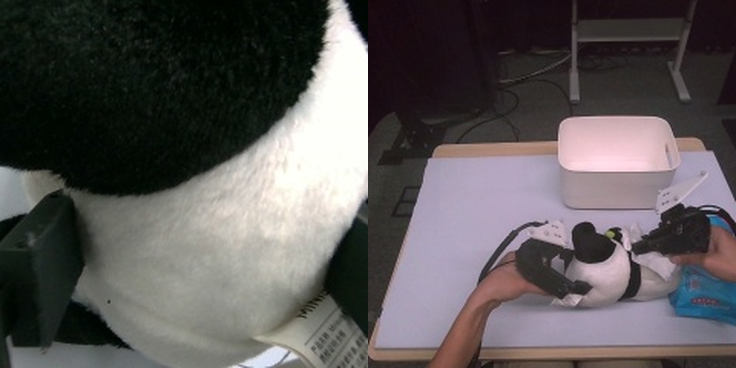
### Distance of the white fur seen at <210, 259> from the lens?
About 8.5 cm

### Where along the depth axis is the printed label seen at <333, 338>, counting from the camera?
About 8.0 cm

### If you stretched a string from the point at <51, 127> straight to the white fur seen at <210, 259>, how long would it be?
About 4.9 cm

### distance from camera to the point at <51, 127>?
About 6.1 cm

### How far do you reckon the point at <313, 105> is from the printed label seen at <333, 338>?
About 5.5 cm

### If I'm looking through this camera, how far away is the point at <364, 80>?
About 8.6 cm

